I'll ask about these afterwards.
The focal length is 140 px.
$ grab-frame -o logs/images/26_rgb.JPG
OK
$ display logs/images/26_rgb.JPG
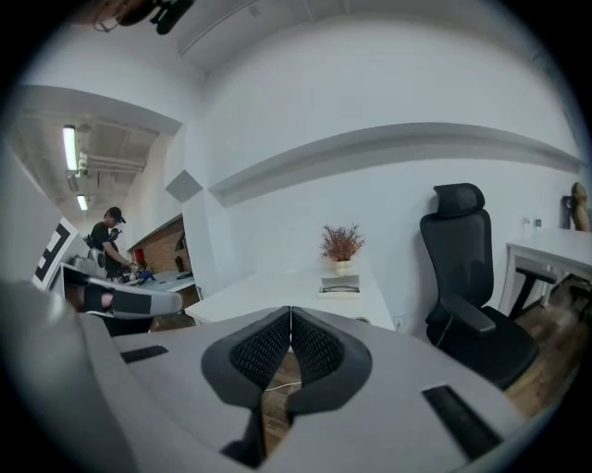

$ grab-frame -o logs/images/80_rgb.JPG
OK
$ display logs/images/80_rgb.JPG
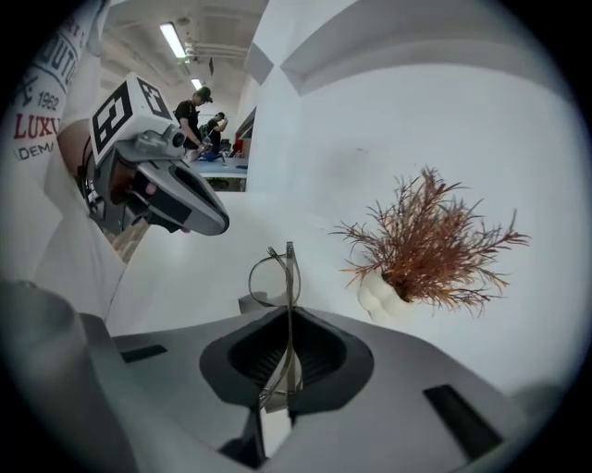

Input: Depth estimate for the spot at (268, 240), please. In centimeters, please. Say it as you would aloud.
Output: thirty-six centimetres
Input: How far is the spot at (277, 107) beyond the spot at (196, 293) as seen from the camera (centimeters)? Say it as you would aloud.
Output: thirty-nine centimetres
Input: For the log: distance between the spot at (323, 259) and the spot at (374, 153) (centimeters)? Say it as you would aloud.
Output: thirty-one centimetres
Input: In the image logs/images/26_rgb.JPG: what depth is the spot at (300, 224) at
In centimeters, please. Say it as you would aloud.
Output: eighty-four centimetres
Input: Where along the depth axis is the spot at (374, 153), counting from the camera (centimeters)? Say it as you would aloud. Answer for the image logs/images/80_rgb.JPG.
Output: thirty-one centimetres
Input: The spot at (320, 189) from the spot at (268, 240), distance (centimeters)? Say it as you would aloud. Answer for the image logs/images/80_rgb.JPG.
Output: thirty-one centimetres
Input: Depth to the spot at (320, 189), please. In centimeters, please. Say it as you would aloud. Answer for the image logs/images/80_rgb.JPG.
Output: fifty-three centimetres
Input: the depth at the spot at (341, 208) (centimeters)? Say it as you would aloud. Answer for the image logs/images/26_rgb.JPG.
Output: seventy-four centimetres
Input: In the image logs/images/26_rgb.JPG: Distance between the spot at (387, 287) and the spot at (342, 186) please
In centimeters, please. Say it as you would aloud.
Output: sixty-four centimetres
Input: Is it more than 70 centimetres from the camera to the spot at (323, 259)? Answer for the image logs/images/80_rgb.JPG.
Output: nope
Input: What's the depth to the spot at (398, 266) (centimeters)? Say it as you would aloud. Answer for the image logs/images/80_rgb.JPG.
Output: nineteen centimetres
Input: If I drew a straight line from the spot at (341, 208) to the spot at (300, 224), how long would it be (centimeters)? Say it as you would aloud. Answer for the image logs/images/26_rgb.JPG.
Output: twenty-six centimetres
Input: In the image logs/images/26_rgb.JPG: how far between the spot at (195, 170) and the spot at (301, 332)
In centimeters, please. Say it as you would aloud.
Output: one hundred fifteen centimetres
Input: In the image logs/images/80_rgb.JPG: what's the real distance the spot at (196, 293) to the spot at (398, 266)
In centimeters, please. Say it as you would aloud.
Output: thirty-four centimetres
